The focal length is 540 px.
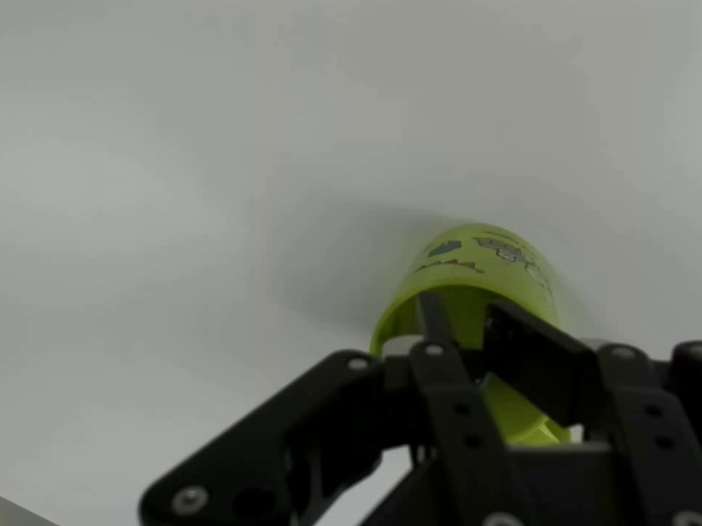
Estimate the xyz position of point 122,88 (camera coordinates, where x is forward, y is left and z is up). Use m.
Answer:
(0.344, 0.143, 0.109)

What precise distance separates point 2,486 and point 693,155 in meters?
0.623

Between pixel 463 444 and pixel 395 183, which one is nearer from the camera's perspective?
pixel 463 444

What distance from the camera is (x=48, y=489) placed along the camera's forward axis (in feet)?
1.648

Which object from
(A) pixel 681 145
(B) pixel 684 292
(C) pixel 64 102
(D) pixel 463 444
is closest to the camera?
(D) pixel 463 444

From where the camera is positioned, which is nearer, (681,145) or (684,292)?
(681,145)

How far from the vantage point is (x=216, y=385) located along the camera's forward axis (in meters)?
0.404

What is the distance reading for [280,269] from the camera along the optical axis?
1.165 ft

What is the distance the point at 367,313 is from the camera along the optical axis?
0.347 meters

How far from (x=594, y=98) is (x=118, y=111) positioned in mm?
284

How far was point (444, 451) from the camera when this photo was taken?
0.086 m

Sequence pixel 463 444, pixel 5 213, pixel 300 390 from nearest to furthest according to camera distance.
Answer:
pixel 463 444
pixel 300 390
pixel 5 213

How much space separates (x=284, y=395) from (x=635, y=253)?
24.7cm

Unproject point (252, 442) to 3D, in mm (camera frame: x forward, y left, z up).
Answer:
(96, 17, -32)

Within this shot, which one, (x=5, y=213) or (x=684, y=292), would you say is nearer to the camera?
(x=684, y=292)

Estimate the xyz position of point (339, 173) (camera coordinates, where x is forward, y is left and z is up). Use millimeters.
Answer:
(321, 7, 54)

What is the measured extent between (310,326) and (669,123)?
0.788ft

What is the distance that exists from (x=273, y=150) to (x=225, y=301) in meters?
0.114

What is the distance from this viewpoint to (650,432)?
0.089m

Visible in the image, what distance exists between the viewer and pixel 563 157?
0.282 metres

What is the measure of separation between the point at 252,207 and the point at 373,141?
9.1 centimetres

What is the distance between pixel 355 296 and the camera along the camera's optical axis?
346mm

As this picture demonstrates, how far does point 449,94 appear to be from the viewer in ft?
0.946
